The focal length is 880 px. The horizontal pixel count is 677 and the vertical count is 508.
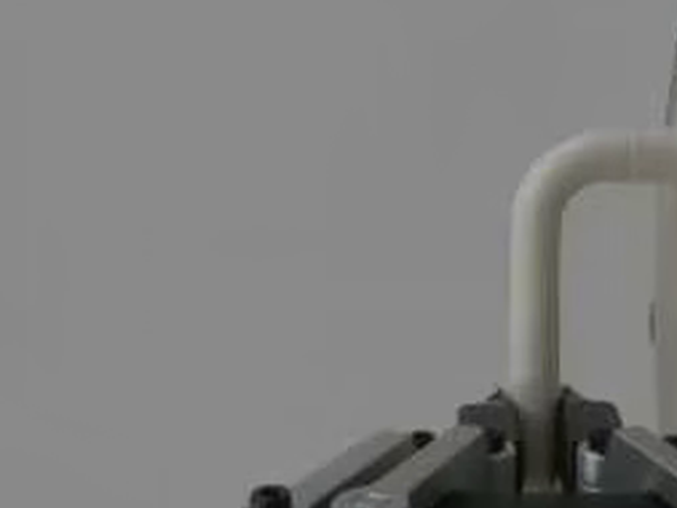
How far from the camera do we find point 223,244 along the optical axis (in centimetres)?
56.7

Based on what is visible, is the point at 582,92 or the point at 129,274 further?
the point at 129,274

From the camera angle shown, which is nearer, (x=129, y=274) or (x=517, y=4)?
(x=517, y=4)

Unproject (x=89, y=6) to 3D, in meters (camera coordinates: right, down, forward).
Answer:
(-0.151, -0.154, 0.573)

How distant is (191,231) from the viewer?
57.0cm

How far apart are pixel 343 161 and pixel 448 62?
89 millimetres

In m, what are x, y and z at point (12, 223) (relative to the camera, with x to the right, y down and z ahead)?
(-0.196, -0.020, 0.586)

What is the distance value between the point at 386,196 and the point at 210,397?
0.164 m

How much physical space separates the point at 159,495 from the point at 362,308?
16.9 cm

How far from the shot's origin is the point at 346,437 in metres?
0.562

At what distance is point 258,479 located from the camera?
1.871 feet

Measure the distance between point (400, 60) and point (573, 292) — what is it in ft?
0.595

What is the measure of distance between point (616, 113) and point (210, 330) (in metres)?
0.285

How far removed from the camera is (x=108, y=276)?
578mm

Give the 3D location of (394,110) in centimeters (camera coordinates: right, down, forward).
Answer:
(3.6, -8.9, 54.6)

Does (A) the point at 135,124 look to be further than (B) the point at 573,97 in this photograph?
Yes

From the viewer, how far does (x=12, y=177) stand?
58.5 cm

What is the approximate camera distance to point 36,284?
58.5 centimetres

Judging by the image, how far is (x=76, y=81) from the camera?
576mm

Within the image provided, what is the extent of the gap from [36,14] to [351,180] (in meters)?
0.222

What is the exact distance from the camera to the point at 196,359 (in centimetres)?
57.3
